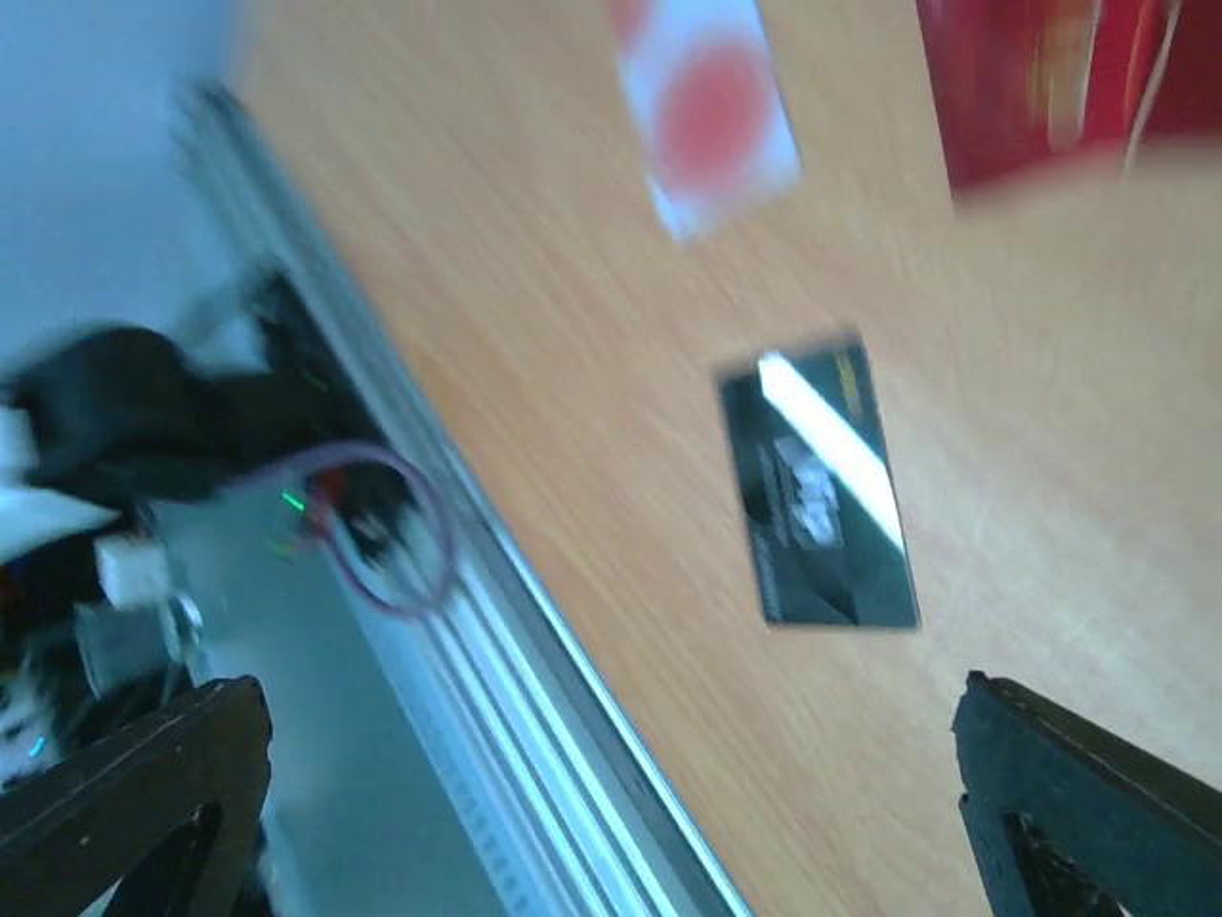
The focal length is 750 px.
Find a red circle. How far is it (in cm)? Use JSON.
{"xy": [715, 113], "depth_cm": 22.6}
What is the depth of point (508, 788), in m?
0.369
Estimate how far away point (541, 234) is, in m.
0.291
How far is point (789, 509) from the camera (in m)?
0.229
